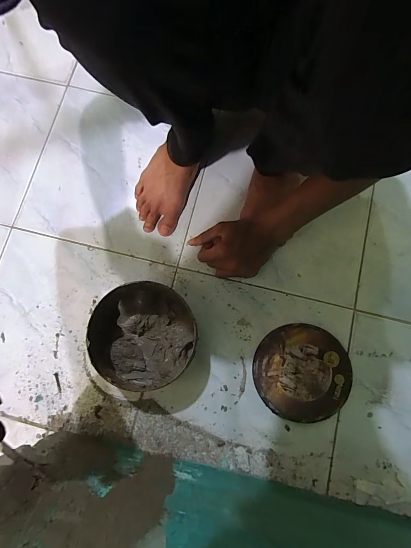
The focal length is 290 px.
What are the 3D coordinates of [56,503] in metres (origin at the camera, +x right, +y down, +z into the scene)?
(-0.134, 0.207, 0.242)

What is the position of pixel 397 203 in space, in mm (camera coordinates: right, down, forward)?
(333, -119, 537)

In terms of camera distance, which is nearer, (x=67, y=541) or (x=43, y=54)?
(x=67, y=541)

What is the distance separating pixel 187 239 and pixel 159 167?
12.9cm

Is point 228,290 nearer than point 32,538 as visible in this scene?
No

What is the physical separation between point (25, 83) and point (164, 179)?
35.3 cm

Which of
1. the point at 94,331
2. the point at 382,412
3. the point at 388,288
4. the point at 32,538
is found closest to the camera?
the point at 32,538

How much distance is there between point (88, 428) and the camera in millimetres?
429

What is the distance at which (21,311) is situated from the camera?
1.572 ft

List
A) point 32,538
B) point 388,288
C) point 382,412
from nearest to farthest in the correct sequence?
point 32,538 < point 382,412 < point 388,288

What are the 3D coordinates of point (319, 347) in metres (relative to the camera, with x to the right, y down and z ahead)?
(0.179, 0.118, 0.460)

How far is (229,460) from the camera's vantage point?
16.43 inches

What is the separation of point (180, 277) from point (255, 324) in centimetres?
14.8

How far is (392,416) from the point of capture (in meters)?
0.44

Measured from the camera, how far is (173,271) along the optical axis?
505mm

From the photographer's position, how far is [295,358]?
45.1 cm

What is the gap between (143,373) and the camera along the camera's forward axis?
448 mm

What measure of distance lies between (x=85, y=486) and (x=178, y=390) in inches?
7.42

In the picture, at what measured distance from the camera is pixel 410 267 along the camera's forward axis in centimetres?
50.9

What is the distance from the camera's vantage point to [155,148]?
0.56 metres

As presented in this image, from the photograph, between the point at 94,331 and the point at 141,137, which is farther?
the point at 141,137

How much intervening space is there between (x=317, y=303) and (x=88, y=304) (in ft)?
1.24

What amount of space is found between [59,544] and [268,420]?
31.7cm
